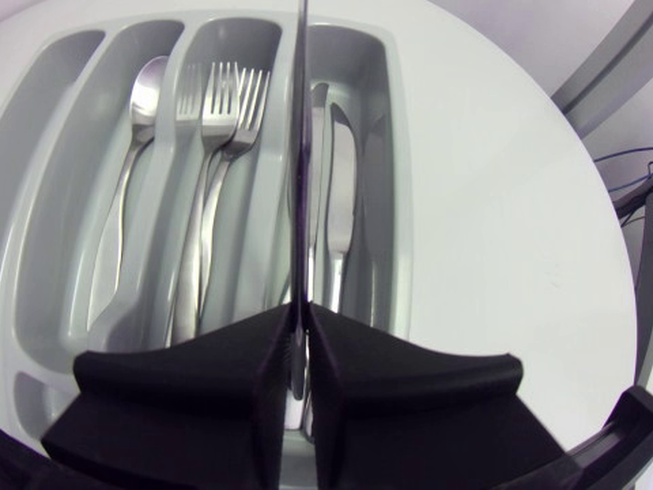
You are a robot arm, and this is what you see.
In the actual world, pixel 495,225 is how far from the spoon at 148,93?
10.4 in

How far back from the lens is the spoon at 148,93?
6.6 in

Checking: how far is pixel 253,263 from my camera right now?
5.8 in

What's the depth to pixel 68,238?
5.6 in

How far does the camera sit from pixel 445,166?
8.3 in

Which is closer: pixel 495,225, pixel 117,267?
pixel 117,267

